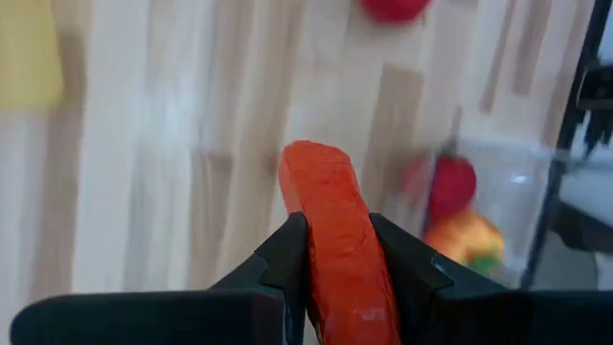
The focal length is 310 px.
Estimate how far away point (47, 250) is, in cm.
28.0
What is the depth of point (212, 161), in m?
0.295
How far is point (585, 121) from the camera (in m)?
0.345
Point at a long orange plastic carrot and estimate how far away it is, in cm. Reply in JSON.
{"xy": [356, 312], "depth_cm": 7.4}
